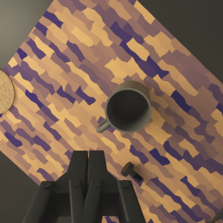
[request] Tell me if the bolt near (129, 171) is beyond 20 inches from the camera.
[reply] no
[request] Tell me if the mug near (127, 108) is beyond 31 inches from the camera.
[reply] no
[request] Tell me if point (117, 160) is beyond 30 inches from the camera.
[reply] no
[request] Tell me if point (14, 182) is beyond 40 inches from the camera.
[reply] no
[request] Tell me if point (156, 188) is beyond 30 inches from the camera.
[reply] no
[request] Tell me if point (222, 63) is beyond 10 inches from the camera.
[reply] yes
